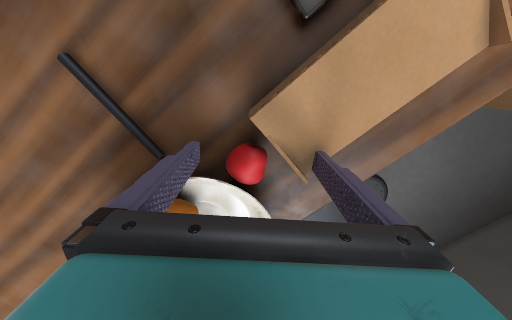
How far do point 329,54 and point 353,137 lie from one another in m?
0.094

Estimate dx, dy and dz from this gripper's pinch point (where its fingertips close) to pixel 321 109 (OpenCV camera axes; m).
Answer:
(0.063, -0.045, -0.027)

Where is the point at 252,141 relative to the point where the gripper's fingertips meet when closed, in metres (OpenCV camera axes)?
(-0.006, -0.020, 0.032)

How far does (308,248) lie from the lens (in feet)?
0.215

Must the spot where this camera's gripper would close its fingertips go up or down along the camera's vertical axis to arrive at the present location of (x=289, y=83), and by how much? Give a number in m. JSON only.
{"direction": "up", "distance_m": 0.064}

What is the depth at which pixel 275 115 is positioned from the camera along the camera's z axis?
0.176 metres

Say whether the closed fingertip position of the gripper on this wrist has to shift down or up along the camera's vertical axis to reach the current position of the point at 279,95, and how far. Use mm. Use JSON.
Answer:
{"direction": "up", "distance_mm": 54}

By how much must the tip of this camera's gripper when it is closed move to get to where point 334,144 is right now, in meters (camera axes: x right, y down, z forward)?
(0.087, -0.013, -0.002)

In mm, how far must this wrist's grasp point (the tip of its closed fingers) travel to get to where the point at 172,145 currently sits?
117

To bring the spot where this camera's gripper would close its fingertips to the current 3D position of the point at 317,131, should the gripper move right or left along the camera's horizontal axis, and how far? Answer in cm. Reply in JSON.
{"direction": "right", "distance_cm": 6.3}

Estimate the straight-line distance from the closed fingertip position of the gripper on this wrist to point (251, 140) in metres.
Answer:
0.039

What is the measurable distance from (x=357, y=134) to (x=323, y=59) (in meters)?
0.093

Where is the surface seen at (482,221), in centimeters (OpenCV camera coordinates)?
(162.7, 44.2, 131.7)

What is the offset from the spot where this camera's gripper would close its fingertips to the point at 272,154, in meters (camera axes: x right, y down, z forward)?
(0.021, -0.003, 0.040)

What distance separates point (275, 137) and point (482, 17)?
206 millimetres

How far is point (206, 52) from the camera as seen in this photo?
20.1 centimetres

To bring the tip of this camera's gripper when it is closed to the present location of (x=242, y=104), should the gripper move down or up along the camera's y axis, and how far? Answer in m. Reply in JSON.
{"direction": "up", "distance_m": 0.063}

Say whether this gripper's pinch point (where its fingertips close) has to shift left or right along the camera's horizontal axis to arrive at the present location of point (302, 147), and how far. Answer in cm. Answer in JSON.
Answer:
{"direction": "right", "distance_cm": 4.9}

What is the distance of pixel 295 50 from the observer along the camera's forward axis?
202 mm

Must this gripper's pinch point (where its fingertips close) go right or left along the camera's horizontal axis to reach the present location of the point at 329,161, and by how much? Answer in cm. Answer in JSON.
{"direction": "right", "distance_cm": 6.9}
